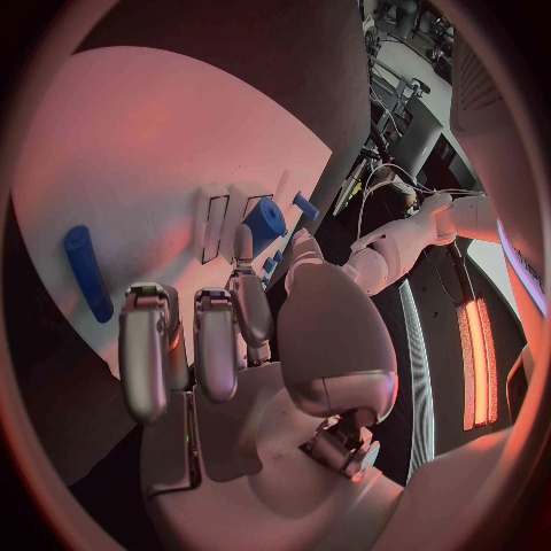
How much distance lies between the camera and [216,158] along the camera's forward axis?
0.303 ft

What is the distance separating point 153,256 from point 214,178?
0.210ft

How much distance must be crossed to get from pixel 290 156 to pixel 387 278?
30.5 centimetres

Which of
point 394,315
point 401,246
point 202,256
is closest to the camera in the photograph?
point 202,256

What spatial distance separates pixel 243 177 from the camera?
126mm

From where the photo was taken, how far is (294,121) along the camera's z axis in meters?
0.13

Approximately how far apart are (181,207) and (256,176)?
7.7cm

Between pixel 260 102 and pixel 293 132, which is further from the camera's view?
pixel 293 132

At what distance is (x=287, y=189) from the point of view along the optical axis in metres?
0.19

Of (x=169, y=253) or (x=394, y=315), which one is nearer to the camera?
(x=169, y=253)

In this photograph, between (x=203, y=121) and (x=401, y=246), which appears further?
(x=401, y=246)

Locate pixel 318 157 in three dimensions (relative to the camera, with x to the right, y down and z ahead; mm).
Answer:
(81, -159, 227)

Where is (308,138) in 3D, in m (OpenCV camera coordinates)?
(0.047, -0.140, 0.165)

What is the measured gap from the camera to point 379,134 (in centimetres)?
48.9

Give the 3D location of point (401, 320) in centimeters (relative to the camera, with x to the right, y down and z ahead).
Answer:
(214.3, 60.7, 196.7)

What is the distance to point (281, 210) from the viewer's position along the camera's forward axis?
0.706 ft

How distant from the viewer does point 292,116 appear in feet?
0.40

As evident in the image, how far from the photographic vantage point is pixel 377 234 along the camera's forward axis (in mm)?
307

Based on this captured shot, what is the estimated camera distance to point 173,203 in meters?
0.09

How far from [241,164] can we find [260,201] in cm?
3.0

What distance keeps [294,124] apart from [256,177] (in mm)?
62

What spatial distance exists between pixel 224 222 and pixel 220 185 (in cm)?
2.5

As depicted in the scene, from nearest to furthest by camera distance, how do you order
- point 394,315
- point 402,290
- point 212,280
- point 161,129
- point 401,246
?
point 161,129 → point 212,280 → point 401,246 → point 394,315 → point 402,290
